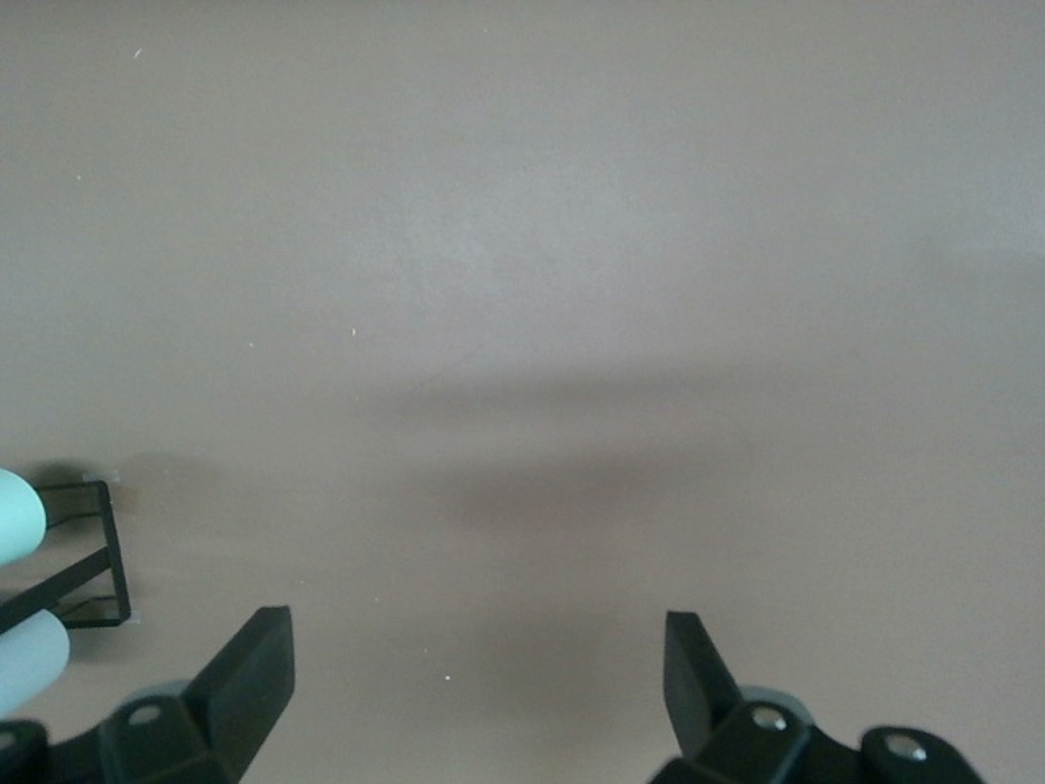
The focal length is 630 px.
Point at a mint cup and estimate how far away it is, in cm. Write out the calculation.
Pixel: (13, 510)
Opposite edges: (23, 479), (23, 557)
Span in the image = 557 - 479 = 78 px
True span ≈ 5.8 cm
Depth = focal length * true span / span in the image = 630 * 5.8 / 78 = 46.8 cm
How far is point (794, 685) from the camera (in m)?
0.586
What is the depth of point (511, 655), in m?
0.579
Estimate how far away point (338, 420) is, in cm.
54.7
